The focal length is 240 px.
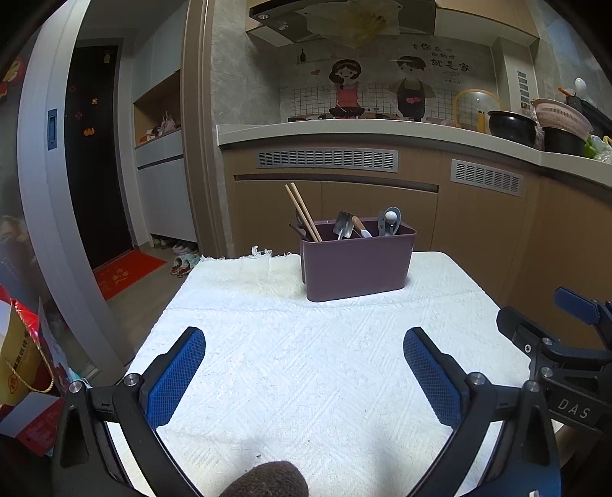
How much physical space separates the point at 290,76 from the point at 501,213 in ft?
4.751

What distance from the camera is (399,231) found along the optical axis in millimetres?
396

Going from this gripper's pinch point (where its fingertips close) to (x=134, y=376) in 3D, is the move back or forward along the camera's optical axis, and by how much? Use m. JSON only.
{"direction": "back", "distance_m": 0.067}

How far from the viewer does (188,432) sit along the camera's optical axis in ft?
0.568

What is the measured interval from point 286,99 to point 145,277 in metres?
1.607

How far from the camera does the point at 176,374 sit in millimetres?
76

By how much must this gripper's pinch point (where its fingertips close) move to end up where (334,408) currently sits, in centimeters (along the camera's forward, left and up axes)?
(7.9, -3.1, -11.9)

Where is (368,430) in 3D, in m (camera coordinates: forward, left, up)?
(0.181, -0.063, -0.167)

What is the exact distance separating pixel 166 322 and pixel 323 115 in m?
1.420

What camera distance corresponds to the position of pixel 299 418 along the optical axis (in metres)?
0.200

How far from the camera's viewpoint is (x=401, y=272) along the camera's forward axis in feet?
1.237

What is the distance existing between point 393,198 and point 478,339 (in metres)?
0.630

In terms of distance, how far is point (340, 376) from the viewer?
24.7 centimetres

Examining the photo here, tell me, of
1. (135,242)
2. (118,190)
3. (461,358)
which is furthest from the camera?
(135,242)

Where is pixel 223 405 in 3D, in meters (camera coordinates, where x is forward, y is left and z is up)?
(0.211, 0.088, -0.157)

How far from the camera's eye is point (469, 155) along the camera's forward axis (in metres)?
0.595

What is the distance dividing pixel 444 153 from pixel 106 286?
221.0 cm

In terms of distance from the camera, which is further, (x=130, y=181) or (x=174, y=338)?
(x=130, y=181)

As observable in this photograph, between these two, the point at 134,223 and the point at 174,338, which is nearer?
the point at 174,338

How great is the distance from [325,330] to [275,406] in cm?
13.3

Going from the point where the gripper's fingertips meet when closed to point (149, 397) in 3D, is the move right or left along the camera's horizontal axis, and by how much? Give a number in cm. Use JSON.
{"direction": "left", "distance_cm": 5.3}

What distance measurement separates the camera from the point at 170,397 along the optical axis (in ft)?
0.226

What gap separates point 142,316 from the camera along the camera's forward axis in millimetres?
1085

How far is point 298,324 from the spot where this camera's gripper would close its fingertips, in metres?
0.207

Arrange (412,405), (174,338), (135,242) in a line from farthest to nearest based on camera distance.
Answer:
(135,242) → (174,338) → (412,405)

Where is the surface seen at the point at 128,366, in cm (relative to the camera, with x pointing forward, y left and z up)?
(74.3, 77.4, -46.7)

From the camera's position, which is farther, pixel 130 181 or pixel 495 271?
pixel 130 181
